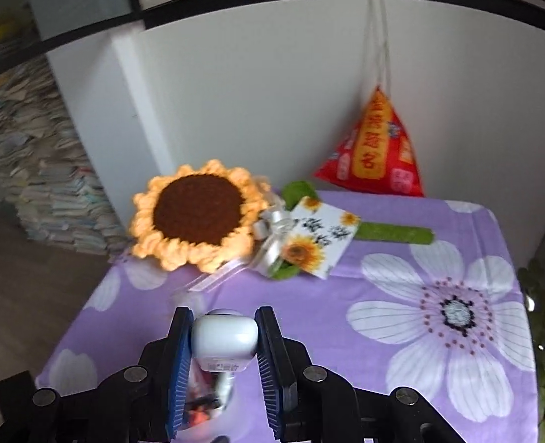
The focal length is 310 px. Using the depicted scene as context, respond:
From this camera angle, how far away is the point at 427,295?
323 millimetres

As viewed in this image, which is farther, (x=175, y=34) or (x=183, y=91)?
(x=183, y=91)

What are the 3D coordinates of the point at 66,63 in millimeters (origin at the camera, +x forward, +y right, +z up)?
(549, -478, 397)

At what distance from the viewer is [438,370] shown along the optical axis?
0.25 m

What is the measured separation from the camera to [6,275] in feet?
3.83

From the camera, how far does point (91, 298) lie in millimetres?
371

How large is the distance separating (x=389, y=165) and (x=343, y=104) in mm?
180

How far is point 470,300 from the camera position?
305 mm

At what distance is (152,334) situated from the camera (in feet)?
1.06

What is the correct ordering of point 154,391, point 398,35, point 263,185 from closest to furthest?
point 154,391 < point 263,185 < point 398,35

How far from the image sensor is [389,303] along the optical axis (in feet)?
1.07

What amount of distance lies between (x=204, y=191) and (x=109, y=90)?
431mm

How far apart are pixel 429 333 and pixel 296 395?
0.28 m

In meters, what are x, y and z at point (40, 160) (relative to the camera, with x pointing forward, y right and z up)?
(0.934, -0.893, 0.254)

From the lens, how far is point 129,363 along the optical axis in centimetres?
29.2

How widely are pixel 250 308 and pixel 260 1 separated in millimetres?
545

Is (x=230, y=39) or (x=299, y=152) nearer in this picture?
(x=230, y=39)

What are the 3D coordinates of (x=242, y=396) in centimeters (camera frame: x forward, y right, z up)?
(26.1, -2.4, -16.8)

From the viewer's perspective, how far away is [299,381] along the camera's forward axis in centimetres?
7.8

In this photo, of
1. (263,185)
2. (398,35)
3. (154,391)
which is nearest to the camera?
(154,391)

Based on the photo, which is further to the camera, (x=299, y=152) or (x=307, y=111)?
(x=299, y=152)

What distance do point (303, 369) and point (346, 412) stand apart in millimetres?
22

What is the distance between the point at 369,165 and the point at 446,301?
0.27 m
